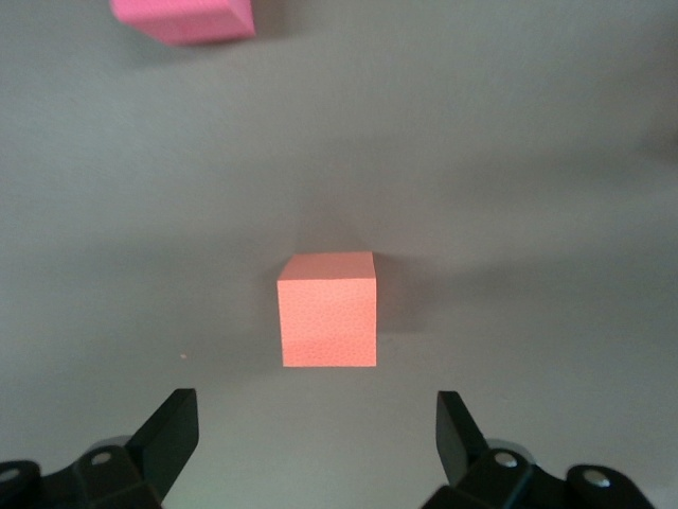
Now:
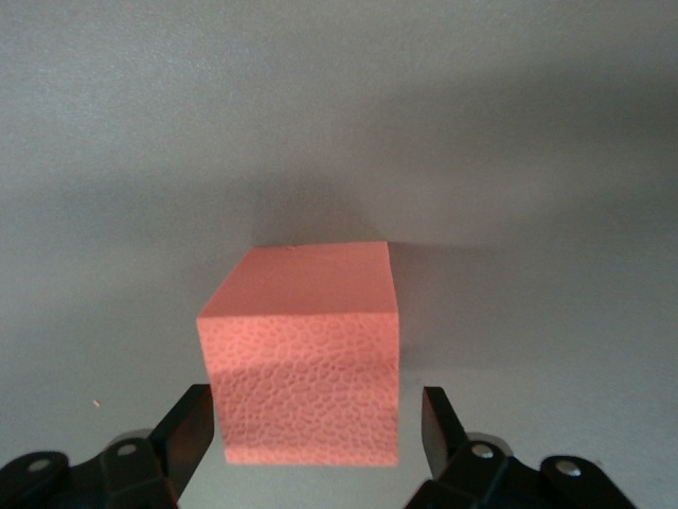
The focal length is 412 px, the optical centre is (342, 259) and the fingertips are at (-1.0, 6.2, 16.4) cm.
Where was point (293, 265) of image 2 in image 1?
[320, 262]
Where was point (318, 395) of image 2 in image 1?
[335, 323]
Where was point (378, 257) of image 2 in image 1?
[367, 259]
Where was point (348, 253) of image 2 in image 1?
[350, 257]
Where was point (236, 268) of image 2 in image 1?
[289, 262]
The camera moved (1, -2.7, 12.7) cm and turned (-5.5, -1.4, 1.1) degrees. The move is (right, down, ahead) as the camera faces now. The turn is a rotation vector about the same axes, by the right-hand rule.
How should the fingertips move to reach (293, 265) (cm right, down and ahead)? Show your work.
Match in image 1: (320, 262)
Lens distortion: small
Corrected for the turn = (320, 262) rotated by (5.5, 1.4, -1.1) degrees = (330, 223)
Disparity in y = 223 - 265 = -42 px
Pixels from centre = 223 - 259 = -36 px
Depth = (focal length · move down - pixels from centre · move ahead) / disparity = (412 · (-2.7) - (-36) · 12.7) / (-42) = (-1112.4 - (-457.2)) / (-42) = -655.2 / (-42) = 15.6 cm
Right of the camera = (x - centre x) · depth / focal length = (293 - 342) · 15.6 / 412 = -1.9 cm
Down from the camera = (y - centre y) · depth / focal length = (265 - 259) · 15.6 / 412 = 0.2 cm
Offset = (right, down, depth) - fingertips = (-1.9, 0.2, 15.6) - (-1.0, 6.2, 16.4) = (-0.9, -6.0, -0.8) cm
Between the fingers? no
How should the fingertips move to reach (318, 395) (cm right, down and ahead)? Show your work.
Match in image 1: (335, 323)
Lens distortion: small
Corrected for the turn = (335, 323) rotated by (5.5, 1.4, -1.1) degrees = (346, 283)
Disparity in y = 283 - 395 = -112 px
Pixels from centre = 283 - 259 = 24 px
Depth = (focal length · move down - pixels from centre · move ahead) / disparity = (412 · (-2.7) - 24 · 12.7) / (-112) = (-1112.4 - 304.8) / (-112) = -1417.2 / (-112) = 12.7 cm
Right of the camera = (x - centre x) · depth / focal length = (318 - 342) · 12.7 / 412 = -0.7 cm
Down from the camera = (y - centre y) · depth / focal length = (395 - 259) · 12.7 / 412 = 4.2 cm
Offset = (right, down, depth) - fingertips = (-0.7, 4.2, 12.7) - (-1.0, 6.2, 16.4) = (0.3, -2.0, -3.7) cm
Between the fingers? no
